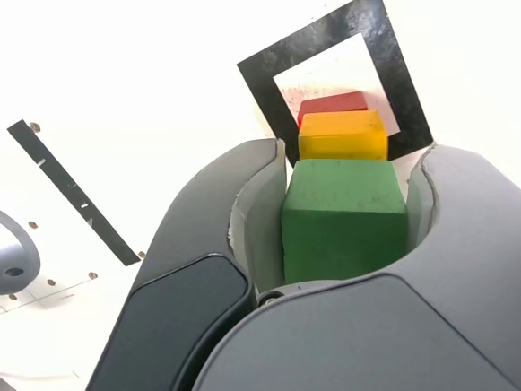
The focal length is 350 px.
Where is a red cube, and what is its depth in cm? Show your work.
Pixel: (331, 104)
Opposite edges: (297, 116), (364, 96)
Span in the image = sqrt((364 - 297)^2 + (116 - 96)^2) = 70 px
Real span ≈ 4.4 cm
Distance from the camera = focal length * real span / span in the image = 350 * 4.4 / 70 = 22.0 cm
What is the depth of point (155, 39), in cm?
23.0
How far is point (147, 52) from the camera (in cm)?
23.4
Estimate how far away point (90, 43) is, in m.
0.236
